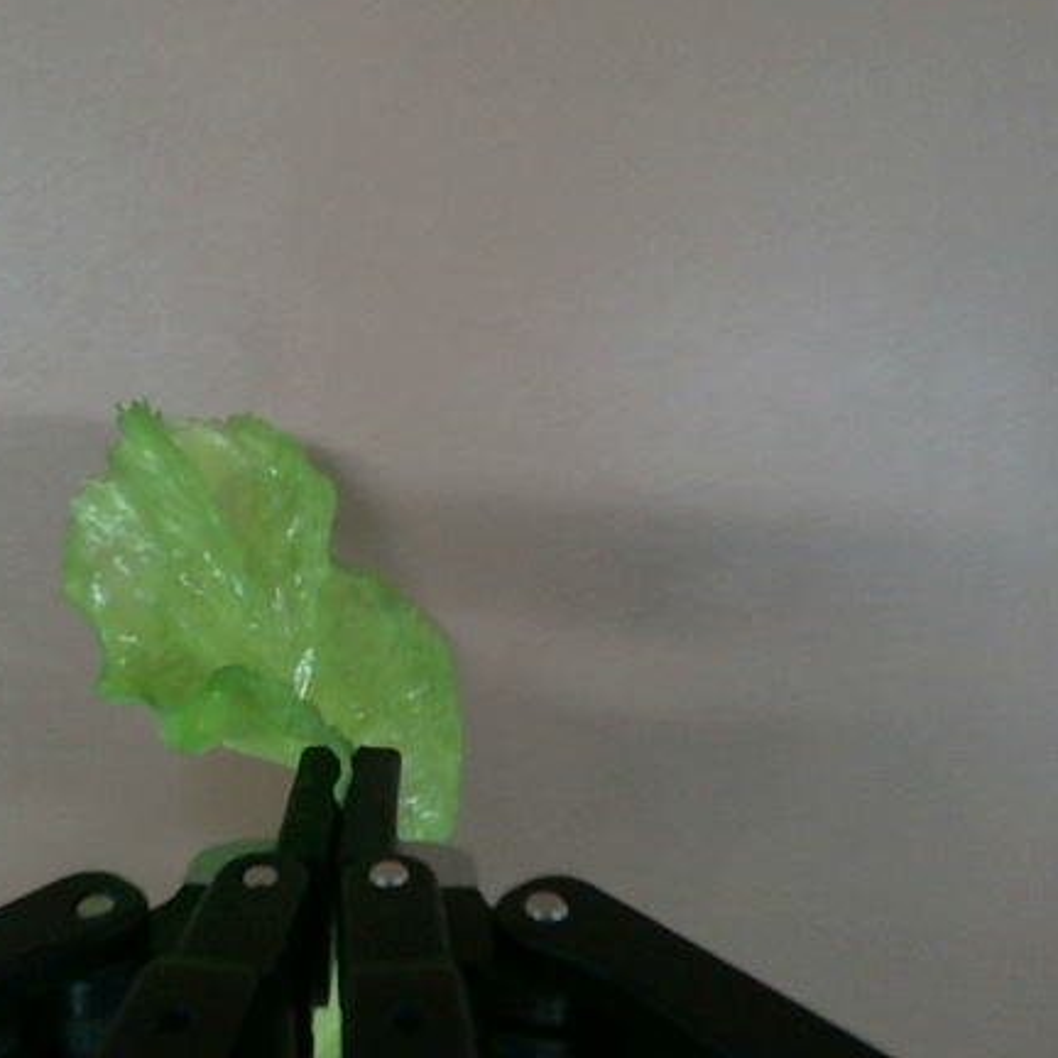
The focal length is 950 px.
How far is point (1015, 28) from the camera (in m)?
0.26
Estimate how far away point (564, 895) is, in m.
0.11
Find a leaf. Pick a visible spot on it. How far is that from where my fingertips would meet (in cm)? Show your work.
Where the fingertips would meet: pixel (347, 839), depth ≈ 16.4 cm
Leaf: pixel (253, 608), depth ≈ 19.9 cm
Forward = object depth − fingertip depth = 19.9 − 16.4 = 3.5 cm
Right of the fingertips ≈ -2.2 cm
Down from the fingertips ≈ -3.5 cm
Total distance = √(forward² + right² + down²) = √(3.5² + (-2.2)² + (-3.5)²) = 5.4 cm
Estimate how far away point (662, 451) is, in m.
0.26
